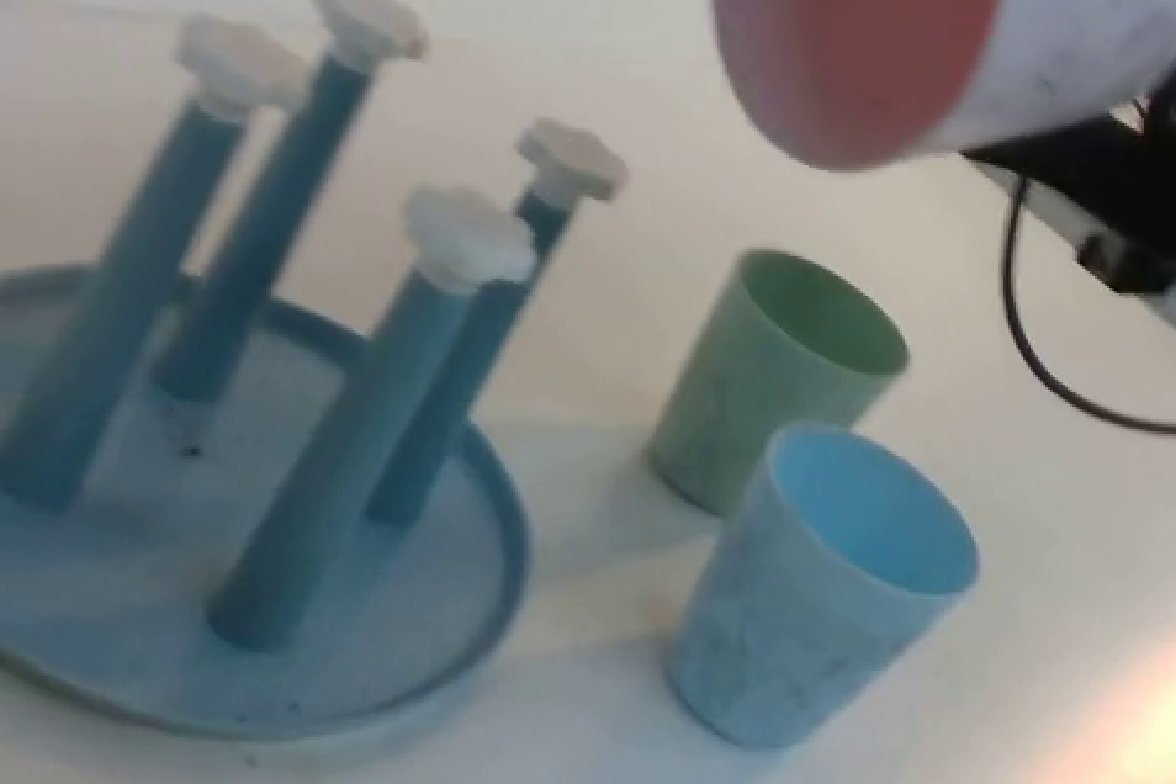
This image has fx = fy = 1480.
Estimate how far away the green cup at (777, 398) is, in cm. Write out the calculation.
Real size ≈ 10.6 cm
Endpoints: (716, 514), (840, 279)
Size in pixels = √((840 - 716)² + (514 - 279)²) = 266 px
Depth = focal length × real size / size in pixels = 1480 × 10.6 / 266 = 59.0 cm
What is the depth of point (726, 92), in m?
1.025
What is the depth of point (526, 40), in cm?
84.1
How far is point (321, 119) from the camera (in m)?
0.416
